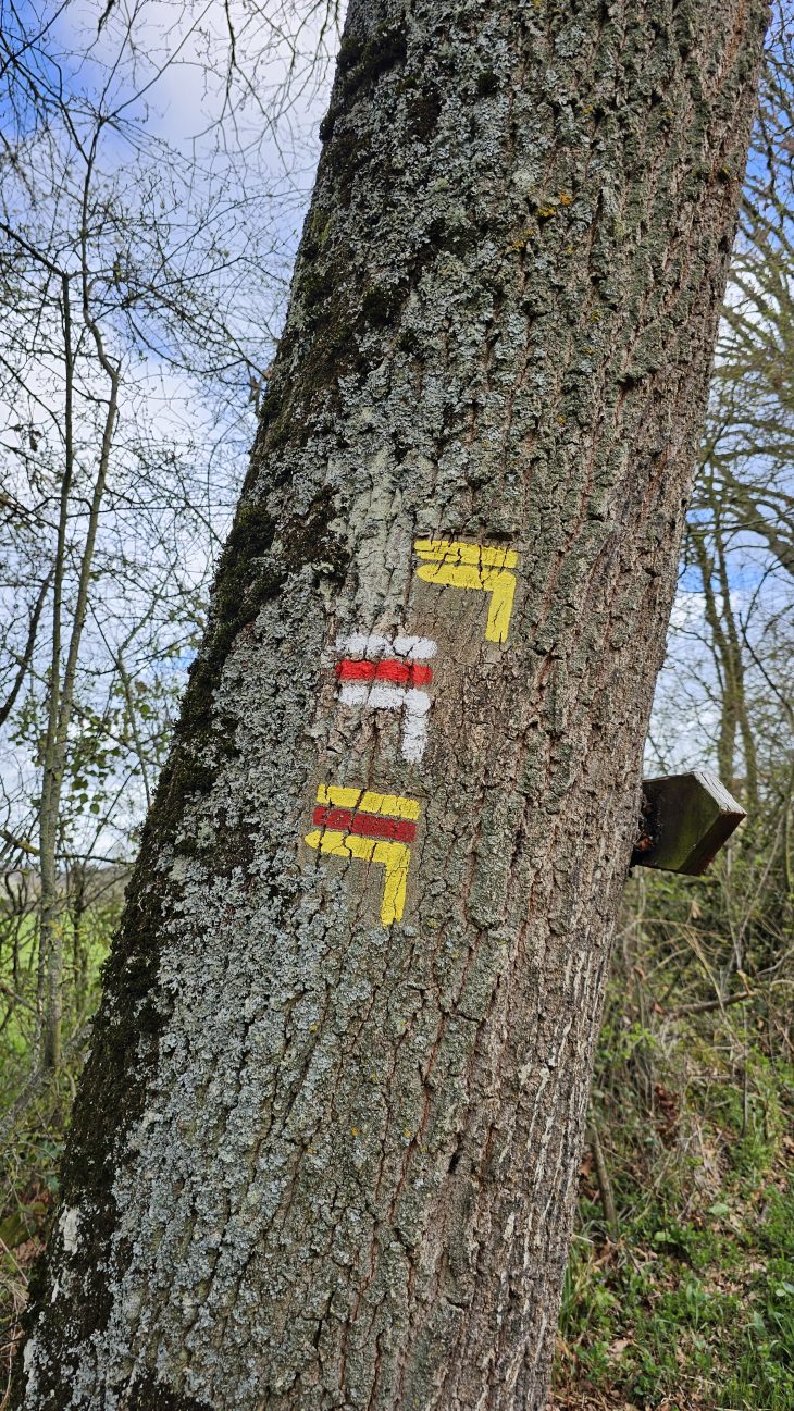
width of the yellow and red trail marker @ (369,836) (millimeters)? ~91 mm
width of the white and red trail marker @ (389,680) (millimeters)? ~102 mm
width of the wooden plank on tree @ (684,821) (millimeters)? ~119 mm
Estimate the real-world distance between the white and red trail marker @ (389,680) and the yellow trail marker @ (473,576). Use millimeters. ~128 mm
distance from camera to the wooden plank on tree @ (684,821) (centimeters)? ~112.2 cm
